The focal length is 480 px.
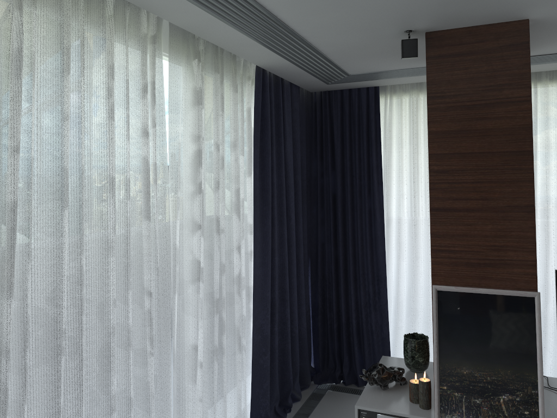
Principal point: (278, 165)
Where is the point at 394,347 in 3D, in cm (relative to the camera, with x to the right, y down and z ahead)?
(98, 154, 407)

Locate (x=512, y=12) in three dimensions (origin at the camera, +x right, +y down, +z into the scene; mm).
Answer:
(1117, -733, 2298)

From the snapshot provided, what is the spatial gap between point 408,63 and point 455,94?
0.84 m

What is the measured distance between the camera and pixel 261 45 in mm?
2785

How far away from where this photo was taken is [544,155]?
12.1 feet

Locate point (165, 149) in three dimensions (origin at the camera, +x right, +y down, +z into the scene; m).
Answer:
(-0.56, -0.08, 2.37)

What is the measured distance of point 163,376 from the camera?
2324 millimetres

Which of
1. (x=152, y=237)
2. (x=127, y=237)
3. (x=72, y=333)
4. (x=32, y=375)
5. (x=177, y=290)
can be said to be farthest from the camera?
(x=177, y=290)

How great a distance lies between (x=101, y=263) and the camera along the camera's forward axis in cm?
196

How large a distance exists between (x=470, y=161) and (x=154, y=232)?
5.33ft

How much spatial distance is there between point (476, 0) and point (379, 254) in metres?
2.42

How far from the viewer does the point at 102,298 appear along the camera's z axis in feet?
6.41

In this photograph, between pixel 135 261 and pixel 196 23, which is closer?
pixel 135 261

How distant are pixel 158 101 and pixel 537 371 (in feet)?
7.39

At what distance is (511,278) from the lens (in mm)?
2394

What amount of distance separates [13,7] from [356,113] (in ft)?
9.80

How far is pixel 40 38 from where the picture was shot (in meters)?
1.77

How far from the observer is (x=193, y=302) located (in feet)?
8.28

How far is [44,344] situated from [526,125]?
2.33 m

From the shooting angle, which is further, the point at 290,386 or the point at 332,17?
the point at 290,386

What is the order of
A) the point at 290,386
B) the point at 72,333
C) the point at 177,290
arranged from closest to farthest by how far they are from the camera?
the point at 72,333, the point at 177,290, the point at 290,386

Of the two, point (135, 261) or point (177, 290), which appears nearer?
point (135, 261)

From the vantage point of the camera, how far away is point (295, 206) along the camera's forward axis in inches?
157
